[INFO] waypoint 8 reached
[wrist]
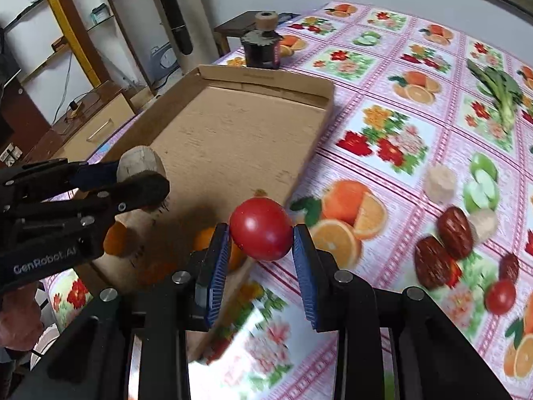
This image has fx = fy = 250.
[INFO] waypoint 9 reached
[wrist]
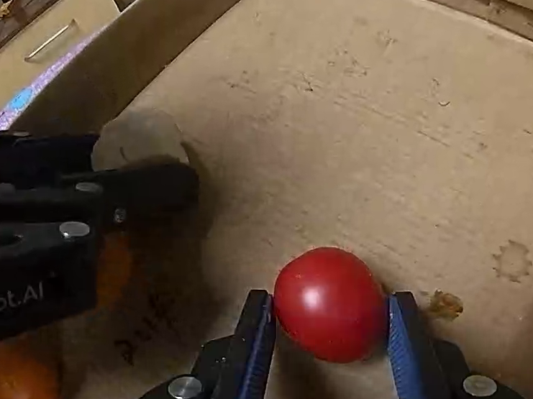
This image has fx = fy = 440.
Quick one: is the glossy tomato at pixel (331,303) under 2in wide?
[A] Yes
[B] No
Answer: A
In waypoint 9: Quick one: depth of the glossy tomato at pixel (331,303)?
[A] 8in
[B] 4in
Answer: B
